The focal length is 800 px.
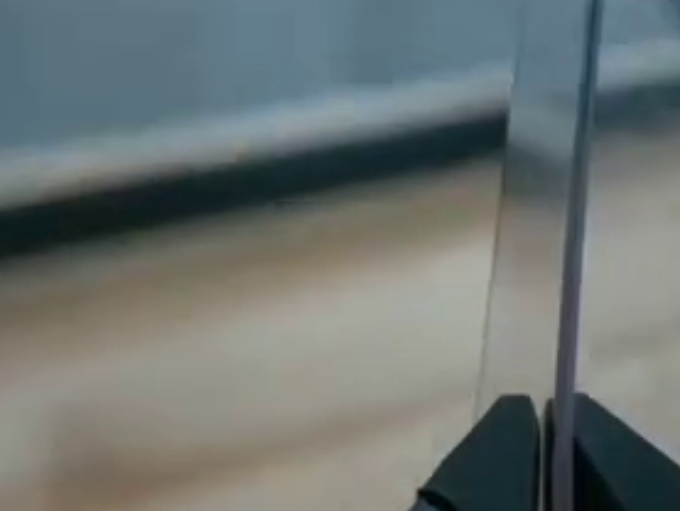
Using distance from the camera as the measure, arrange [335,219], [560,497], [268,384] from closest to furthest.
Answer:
1. [560,497]
2. [268,384]
3. [335,219]

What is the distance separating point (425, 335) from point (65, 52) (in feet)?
3.749

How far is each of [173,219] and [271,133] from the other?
0.166 ft

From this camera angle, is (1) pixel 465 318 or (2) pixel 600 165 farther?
(2) pixel 600 165

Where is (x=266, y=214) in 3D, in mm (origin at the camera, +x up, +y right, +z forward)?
(15, -26, 306)

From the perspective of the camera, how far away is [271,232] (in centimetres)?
31.0

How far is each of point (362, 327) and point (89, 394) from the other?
0.305 ft

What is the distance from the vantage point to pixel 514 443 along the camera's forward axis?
3.30 inches

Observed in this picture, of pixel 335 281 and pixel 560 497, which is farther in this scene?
pixel 335 281

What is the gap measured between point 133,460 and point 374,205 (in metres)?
0.128

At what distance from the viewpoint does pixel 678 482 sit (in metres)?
0.072

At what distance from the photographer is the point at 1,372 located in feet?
0.912

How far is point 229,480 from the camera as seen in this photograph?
263 millimetres

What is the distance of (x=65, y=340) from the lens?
0.934 feet

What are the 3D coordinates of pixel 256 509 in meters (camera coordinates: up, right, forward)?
(-0.082, -0.026, 0.259)

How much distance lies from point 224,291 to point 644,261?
6.59 inches

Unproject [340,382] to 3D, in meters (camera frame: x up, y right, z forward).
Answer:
(-0.045, 0.001, 0.282)

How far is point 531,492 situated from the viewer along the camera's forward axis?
0.073 meters

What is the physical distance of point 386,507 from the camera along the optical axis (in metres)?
0.261

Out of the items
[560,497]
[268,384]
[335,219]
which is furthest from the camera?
[335,219]

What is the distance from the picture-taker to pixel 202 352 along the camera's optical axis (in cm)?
28.5

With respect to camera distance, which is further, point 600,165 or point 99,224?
point 600,165

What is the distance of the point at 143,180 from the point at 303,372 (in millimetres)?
90
